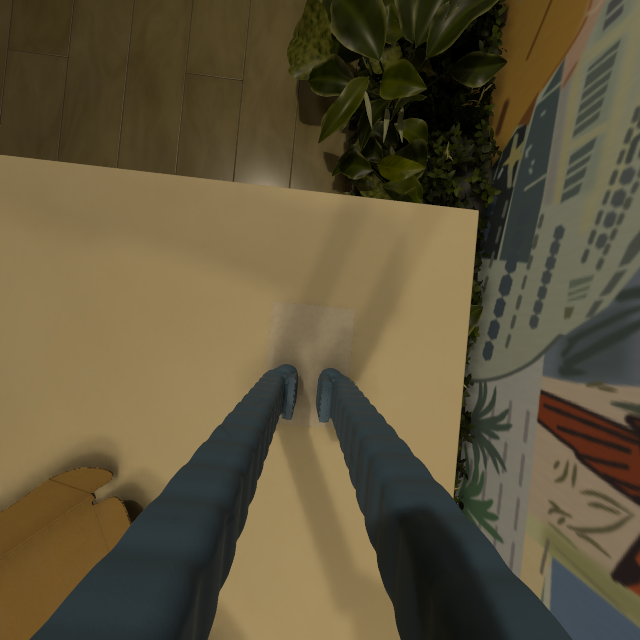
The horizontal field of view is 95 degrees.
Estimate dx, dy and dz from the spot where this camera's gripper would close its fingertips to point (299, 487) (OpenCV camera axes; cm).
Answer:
(-0.9, 10.8, 2.1)

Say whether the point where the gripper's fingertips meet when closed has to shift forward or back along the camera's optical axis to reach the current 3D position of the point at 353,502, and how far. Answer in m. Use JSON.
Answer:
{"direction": "forward", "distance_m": 0.024}

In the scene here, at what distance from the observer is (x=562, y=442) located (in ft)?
1.734

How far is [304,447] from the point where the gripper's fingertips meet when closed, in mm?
69

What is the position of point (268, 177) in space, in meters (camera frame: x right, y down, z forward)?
(-0.187, -0.517, 1.063)

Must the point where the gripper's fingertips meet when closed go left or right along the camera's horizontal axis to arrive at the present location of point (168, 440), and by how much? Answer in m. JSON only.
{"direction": "left", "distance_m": 0.147}

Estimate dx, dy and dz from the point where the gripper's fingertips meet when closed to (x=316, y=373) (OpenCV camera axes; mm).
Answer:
(9, -14, 21)

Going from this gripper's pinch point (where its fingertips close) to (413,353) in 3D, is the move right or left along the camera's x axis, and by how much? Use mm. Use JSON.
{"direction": "right", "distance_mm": 116}

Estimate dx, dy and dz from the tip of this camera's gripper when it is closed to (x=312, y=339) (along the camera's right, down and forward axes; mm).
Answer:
(5, -51, 21)

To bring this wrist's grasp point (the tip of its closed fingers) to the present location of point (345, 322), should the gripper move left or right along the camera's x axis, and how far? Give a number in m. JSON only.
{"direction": "right", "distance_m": 0.040}

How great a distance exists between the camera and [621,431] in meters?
0.435

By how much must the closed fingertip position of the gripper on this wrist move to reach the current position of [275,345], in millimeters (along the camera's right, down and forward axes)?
(-35, -44, 19)

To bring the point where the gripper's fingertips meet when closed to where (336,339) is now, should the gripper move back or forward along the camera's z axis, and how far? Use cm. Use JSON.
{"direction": "forward", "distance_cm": 2.2}

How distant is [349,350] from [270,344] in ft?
0.279

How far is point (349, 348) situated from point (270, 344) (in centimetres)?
8.5

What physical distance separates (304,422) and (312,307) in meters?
0.124

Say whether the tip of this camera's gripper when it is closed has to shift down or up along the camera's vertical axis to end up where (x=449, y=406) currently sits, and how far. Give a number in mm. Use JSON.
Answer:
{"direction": "down", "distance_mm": 24}

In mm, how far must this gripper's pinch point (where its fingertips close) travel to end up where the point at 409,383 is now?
115

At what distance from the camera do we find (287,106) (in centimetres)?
106.7

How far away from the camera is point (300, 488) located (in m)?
0.315
